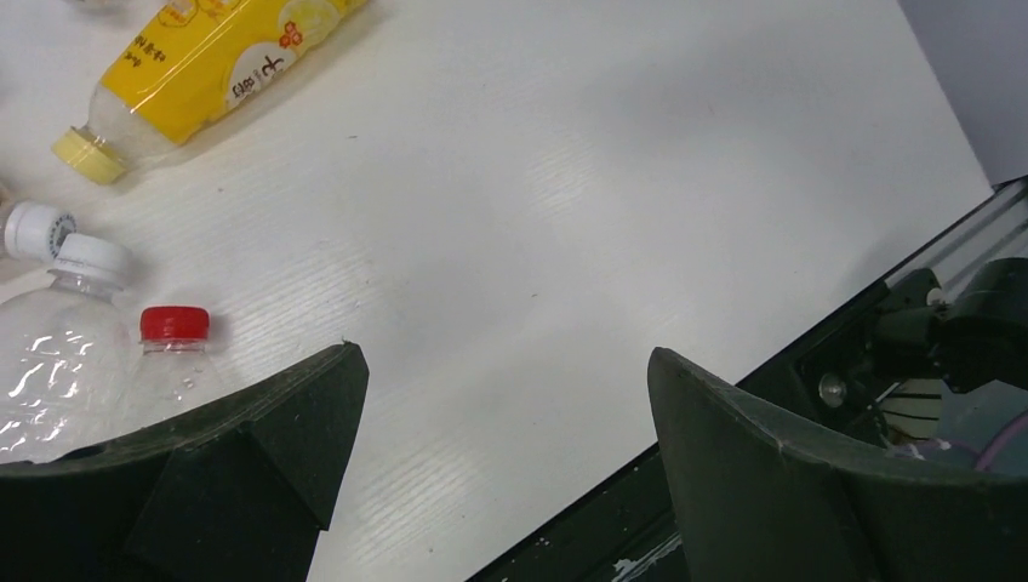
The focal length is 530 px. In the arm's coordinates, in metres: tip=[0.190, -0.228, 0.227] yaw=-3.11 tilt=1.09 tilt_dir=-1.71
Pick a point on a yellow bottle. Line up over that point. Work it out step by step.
Yellow bottle: at (216, 47)
Spot straight below the gripper: (417, 373)
Gap right in the image ≈ -0.125 m
Gap up in the image ≈ 0.177 m
Image right, in the arm's axes = (cos(yaw), sin(yaw)) = (cos(-3.11), sin(-3.11)) = (-1.000, -0.032)
Image up, in the arm's axes = (-sin(yaw), cos(yaw)) = (0.032, -1.000)
Move = gap right × image right + gap up × image up = -0.125 × (-1.000, -0.032) + 0.177 × (0.032, -1.000) = (0.131, -0.173) m
Target = tip + move = (0.190, -0.228) + (0.131, -0.173) = (0.321, -0.401) m
Distance to move = √(0.131² + (-0.173)²) = 0.217 m
Lined up before moving (within 0.02 m)? 0.217 ≥ 0.02, so no
